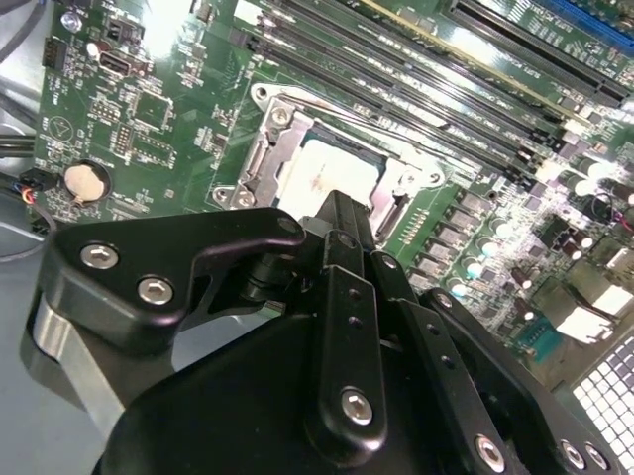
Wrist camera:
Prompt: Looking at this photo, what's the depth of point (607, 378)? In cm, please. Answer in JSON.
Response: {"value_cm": 20}

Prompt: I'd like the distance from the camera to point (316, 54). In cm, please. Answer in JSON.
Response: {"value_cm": 18}

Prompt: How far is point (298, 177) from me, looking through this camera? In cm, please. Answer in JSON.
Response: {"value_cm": 20}

